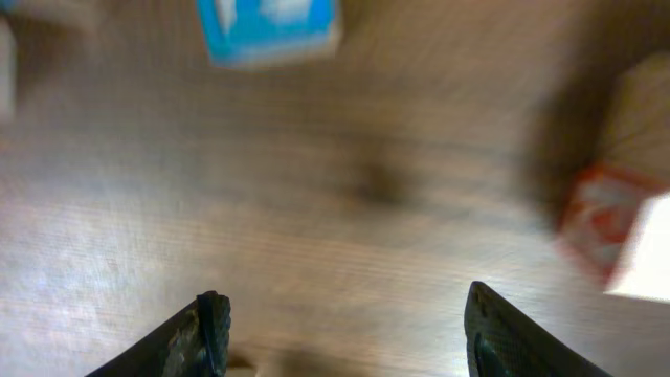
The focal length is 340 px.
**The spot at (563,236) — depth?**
Roughly 12 centimetres.

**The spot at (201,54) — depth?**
Roughly 11 centimetres.

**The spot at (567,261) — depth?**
Roughly 12 centimetres.

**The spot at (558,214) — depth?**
Roughly 12 centimetres.

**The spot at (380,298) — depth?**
Roughly 13 centimetres.

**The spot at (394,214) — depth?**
Roughly 12 centimetres.

